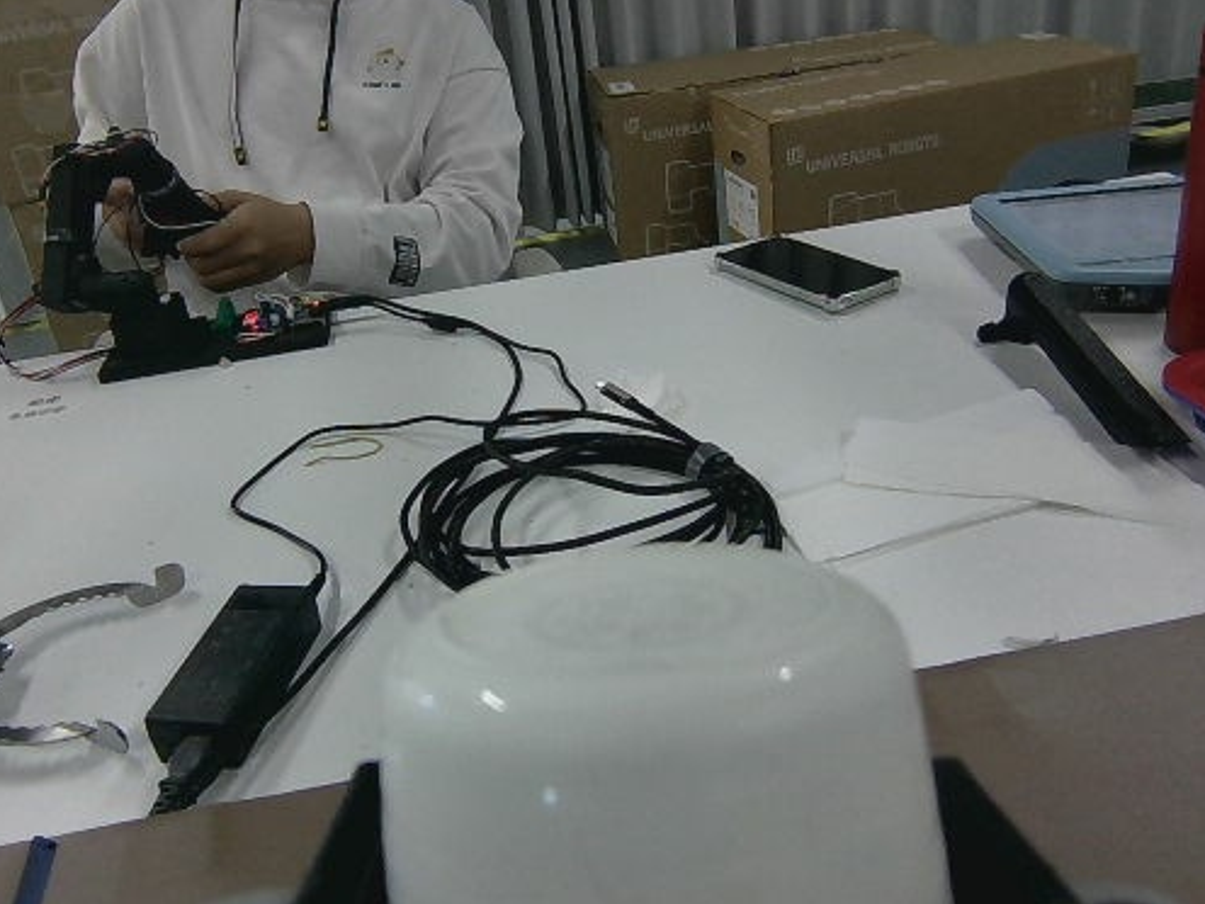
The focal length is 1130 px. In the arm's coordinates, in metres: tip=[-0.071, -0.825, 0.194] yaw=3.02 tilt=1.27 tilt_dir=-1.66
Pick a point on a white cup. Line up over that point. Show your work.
White cup: at (666, 793)
Going straight down, the gripper lands at: (656, 810)
Gap right in the image: about 0.002 m
Gap up in the image: about -0.043 m
Image right, in the arm's axes = (cos(yaw), sin(yaw)) = (cos(3.02), sin(3.02)) = (-0.993, 0.121)
Image up, in the arm's axes = (-sin(yaw), cos(yaw)) = (-0.121, -0.993)
Move = gap right * image right + gap up * image up = 0.002 * (-0.993, 0.121) + (-0.043) * (-0.121, -0.993) = (0.003, 0.043) m
New position = tip + move = (-0.071, -0.825) + (0.003, 0.043) = (-0.068, -0.782) m
Length of the move = sqrt(0.003^2 + 0.043^2) = 0.043 m
Lined up already (within 0.02 m)? 0.043 >= 0.02, so no
